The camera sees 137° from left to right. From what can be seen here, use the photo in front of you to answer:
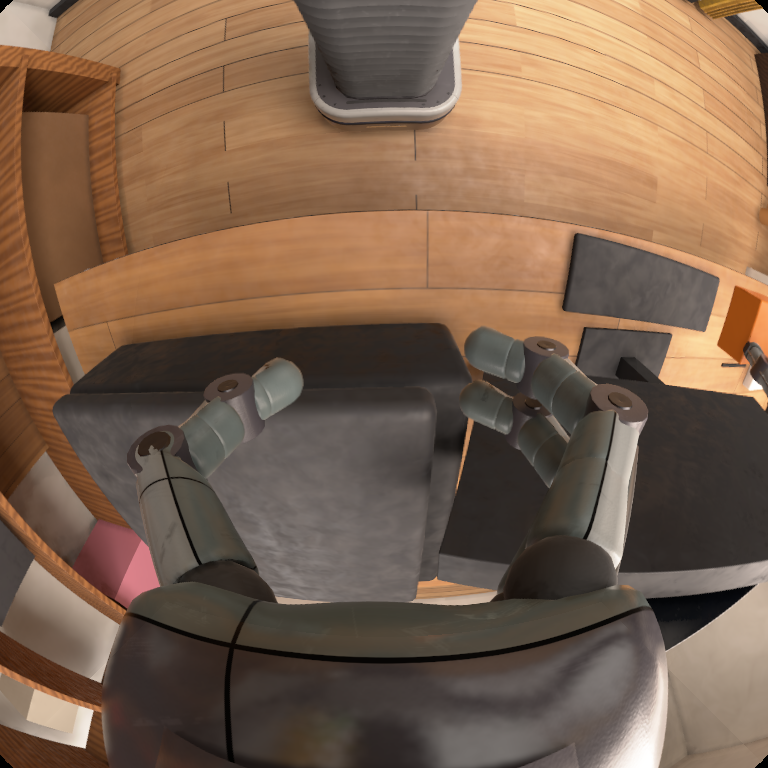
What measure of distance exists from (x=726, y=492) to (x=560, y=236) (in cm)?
50.8

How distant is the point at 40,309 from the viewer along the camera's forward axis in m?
0.64

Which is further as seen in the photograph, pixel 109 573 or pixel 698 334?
pixel 109 573

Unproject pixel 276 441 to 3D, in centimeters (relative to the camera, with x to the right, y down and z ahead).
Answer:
(-13.3, 7.1, 37.9)

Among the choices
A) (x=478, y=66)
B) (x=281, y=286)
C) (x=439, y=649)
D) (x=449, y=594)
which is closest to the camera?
(x=439, y=649)

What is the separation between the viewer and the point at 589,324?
0.58 m

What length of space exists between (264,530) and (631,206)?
1.81 m

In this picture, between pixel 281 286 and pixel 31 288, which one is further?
pixel 31 288

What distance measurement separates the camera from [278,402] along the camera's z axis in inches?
4.35

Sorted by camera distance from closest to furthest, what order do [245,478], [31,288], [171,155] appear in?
[245,478] → [31,288] → [171,155]

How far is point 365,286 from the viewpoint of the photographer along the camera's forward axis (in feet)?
1.82

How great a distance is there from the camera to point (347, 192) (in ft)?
3.54

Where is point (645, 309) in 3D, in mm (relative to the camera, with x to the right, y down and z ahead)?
(581, -166, 537)

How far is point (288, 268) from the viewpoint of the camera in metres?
0.54

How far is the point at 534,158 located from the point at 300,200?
0.96m

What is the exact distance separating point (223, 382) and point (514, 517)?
1.027 ft

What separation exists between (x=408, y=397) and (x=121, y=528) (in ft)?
6.59

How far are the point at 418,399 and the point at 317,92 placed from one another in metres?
0.99

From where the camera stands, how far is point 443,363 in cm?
43.7

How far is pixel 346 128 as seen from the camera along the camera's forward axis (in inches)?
34.67

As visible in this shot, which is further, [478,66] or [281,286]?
[478,66]

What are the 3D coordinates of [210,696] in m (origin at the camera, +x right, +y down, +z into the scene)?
(-0.017, 0.031, 0.018)

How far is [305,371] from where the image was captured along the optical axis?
0.43 metres
